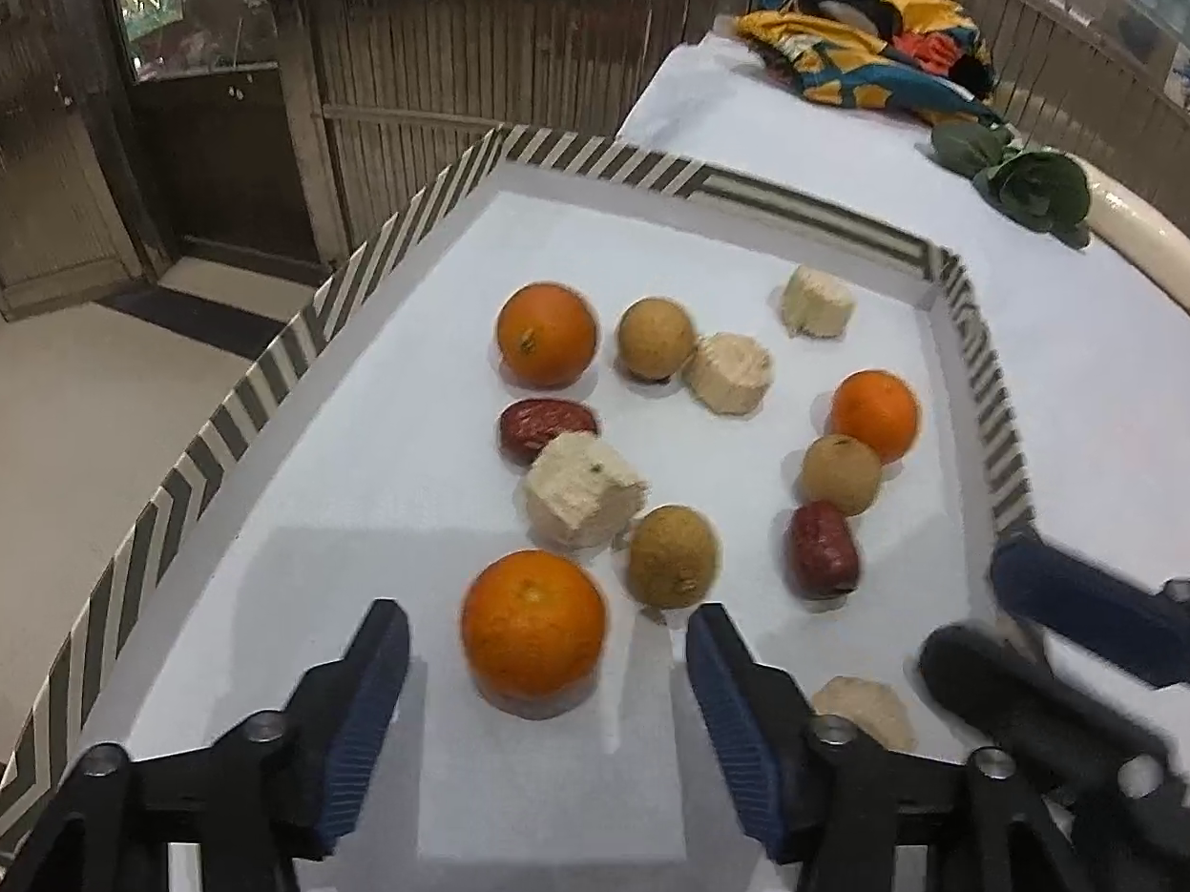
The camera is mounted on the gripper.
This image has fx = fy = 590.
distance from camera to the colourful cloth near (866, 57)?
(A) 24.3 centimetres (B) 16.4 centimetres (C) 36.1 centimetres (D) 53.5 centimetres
C
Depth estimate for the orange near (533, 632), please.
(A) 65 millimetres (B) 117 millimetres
B
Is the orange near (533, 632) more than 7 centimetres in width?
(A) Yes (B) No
B
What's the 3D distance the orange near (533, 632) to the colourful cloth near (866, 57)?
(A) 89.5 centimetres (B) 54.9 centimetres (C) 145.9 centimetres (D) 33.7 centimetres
B
